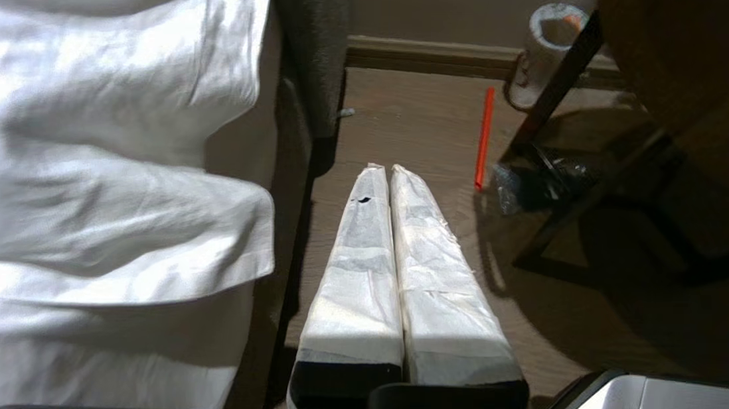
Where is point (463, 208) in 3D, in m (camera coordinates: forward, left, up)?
(0.782, -0.180, -0.007)

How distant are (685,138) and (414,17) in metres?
0.580

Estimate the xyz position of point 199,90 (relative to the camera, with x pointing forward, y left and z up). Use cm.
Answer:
(21.5, 8.5, 5.9)

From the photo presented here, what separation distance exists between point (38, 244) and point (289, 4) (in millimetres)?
350

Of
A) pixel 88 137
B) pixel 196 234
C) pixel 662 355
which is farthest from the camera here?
pixel 662 355

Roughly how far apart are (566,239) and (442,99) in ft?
1.195

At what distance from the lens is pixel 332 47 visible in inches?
23.67

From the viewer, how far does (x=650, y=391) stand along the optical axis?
16.77 inches

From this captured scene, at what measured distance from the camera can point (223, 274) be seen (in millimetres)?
220

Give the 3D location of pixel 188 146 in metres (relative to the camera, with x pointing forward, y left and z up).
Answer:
(0.237, 0.100, 0.033)

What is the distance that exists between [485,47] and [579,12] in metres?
0.177

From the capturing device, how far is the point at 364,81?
0.905 m

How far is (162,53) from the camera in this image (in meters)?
0.194

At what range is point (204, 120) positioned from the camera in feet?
0.751

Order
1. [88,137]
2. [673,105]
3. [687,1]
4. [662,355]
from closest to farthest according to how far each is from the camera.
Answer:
[88,137], [687,1], [673,105], [662,355]

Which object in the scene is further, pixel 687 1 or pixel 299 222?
pixel 299 222

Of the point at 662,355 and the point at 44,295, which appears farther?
the point at 662,355

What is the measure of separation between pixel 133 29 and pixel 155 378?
0.204 metres

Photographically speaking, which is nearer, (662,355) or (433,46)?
(662,355)

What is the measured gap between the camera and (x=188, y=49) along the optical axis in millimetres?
208

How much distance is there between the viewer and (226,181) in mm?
224

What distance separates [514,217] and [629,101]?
14.37 inches

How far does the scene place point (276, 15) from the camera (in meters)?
0.440
